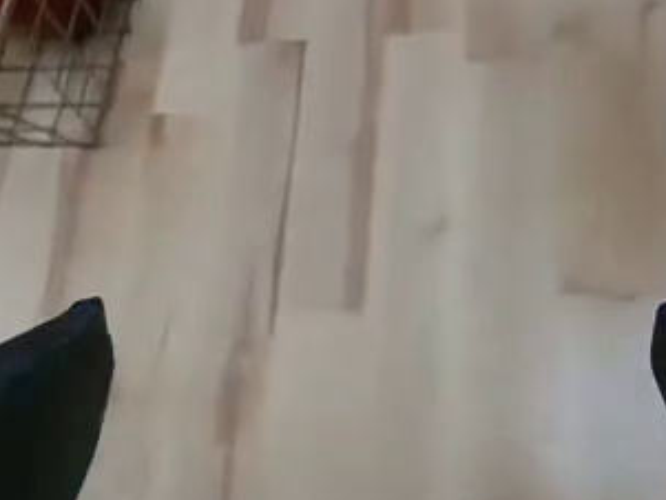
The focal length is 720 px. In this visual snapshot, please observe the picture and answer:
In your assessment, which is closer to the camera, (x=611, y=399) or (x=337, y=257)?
(x=611, y=399)

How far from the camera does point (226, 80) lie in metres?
0.40

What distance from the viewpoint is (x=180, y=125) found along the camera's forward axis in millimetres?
398

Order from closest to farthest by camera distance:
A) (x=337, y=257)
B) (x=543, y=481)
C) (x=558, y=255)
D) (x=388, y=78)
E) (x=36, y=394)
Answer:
1. (x=36, y=394)
2. (x=543, y=481)
3. (x=558, y=255)
4. (x=337, y=257)
5. (x=388, y=78)

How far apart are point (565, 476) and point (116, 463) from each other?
0.671 feet

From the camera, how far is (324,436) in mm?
328

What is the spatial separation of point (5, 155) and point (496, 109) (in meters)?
0.28

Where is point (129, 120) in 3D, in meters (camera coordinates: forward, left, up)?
(0.407, 0.117, 0.075)

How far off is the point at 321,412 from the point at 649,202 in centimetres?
17.8

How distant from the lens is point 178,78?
0.41 meters

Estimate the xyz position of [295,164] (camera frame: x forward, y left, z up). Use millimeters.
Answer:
(374, 20, 45)

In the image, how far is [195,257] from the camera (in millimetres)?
371

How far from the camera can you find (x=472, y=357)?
0.33 metres

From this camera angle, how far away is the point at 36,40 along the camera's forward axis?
43.6cm

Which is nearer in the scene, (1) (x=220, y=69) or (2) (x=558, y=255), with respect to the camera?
(2) (x=558, y=255)

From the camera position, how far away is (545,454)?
306 millimetres

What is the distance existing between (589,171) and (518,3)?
0.338 ft

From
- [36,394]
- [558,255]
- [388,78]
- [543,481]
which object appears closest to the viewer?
[36,394]

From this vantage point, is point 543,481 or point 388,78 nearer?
point 543,481

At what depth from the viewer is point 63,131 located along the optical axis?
415mm

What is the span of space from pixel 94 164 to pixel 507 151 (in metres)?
0.23

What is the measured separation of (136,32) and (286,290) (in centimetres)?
19.4

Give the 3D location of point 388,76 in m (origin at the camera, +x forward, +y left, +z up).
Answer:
(0.379, -0.029, 0.093)
